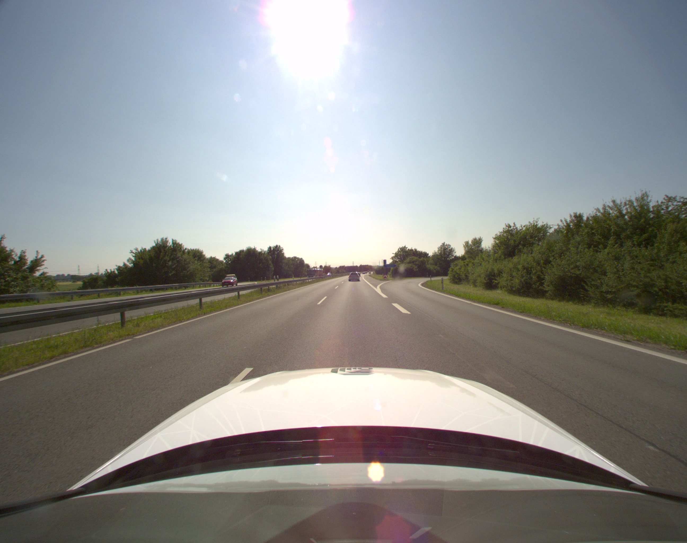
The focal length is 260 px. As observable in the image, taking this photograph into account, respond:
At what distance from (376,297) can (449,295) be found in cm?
498

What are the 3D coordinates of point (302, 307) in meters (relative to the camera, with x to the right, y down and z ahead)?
(-2.06, 1.63, 11.43)

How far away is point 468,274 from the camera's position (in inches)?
1208

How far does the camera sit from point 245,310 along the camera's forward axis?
35.5 ft

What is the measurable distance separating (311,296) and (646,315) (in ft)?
51.2

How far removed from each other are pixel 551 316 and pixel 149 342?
11315 mm

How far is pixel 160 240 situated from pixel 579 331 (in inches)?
1671

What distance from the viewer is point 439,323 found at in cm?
745

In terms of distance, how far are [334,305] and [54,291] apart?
25.0m

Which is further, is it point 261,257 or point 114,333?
point 261,257

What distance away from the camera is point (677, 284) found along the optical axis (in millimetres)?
10214

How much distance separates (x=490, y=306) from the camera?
439 inches

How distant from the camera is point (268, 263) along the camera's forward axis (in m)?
79.8

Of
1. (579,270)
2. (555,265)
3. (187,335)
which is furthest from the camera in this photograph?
(555,265)

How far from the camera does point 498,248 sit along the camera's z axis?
25.6 meters

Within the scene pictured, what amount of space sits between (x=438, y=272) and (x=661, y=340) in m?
68.5

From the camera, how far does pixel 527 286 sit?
18.8m

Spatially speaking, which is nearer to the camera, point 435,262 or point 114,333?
point 114,333

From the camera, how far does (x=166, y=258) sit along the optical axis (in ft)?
111

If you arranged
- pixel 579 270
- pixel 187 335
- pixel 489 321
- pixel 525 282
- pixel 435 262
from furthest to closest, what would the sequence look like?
1. pixel 435 262
2. pixel 525 282
3. pixel 579 270
4. pixel 489 321
5. pixel 187 335

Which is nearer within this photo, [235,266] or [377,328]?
[377,328]

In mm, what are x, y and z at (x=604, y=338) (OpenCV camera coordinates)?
(5740, 1522, 5750)

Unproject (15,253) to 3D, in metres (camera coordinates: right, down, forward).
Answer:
(-26.63, -1.34, 20.56)
